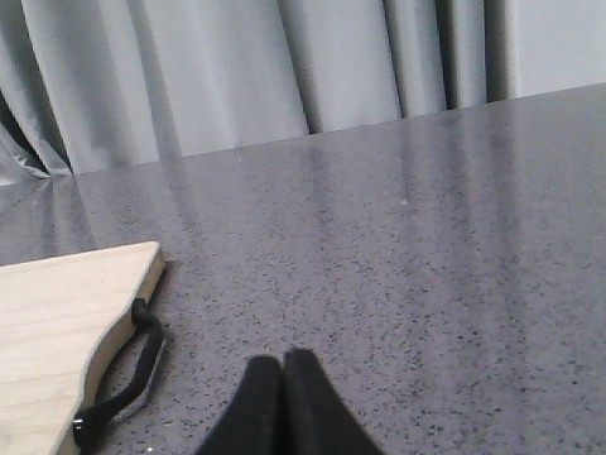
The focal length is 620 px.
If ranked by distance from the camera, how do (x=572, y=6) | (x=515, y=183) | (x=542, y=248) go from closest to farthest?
(x=542, y=248) → (x=515, y=183) → (x=572, y=6)

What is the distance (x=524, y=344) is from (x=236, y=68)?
51.5 cm

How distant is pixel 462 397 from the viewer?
257 mm

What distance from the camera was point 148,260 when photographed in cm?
40.4

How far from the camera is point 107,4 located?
0.711 meters

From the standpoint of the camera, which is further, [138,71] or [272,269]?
[138,71]

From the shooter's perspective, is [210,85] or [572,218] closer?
[572,218]

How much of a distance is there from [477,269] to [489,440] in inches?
5.48

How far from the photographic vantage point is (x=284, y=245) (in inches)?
17.20

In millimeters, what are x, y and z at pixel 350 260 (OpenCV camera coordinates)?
(30, 21, 397)

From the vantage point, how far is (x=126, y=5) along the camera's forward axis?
2.336 ft

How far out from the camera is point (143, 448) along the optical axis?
25.9 centimetres

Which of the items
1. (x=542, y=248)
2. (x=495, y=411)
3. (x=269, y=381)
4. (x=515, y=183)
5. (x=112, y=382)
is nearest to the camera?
(x=269, y=381)

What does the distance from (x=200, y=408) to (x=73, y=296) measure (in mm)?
137

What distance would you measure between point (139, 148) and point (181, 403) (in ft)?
1.760

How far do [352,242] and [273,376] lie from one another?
0.325 metres

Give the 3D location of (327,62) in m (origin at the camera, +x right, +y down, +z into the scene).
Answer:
(0.028, -0.191, 0.718)

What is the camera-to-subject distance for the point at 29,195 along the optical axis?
696 mm

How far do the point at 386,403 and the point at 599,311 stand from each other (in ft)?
0.383

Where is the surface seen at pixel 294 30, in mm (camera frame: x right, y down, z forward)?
(-10, -226, 714)

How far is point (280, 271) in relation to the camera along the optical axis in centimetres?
39.8

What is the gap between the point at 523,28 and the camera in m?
0.696
